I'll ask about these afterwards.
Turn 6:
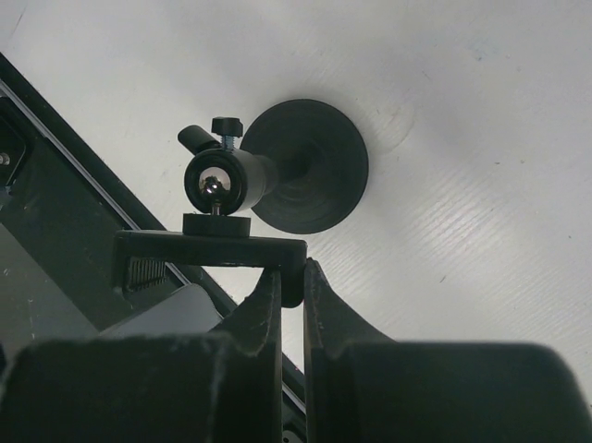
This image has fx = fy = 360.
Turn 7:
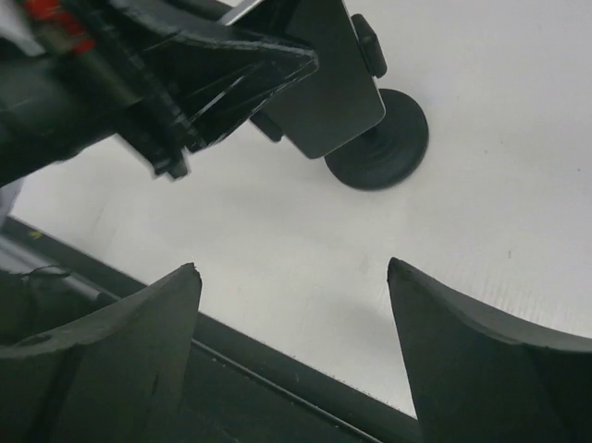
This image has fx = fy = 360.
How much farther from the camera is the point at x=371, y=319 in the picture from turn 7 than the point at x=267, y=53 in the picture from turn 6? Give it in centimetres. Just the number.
5.0
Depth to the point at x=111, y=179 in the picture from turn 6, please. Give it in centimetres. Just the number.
37.6
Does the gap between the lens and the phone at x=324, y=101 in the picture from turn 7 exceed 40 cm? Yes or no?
No
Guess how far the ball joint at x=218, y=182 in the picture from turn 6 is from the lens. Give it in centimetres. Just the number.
14.4
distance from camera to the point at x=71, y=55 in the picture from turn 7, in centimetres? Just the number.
13.2
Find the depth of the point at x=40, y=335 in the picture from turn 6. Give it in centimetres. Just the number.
45.6
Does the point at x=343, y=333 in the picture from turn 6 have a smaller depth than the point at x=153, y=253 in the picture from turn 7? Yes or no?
Yes
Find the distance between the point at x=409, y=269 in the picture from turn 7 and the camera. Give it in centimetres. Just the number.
12.8
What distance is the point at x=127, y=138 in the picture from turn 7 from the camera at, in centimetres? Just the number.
17.1
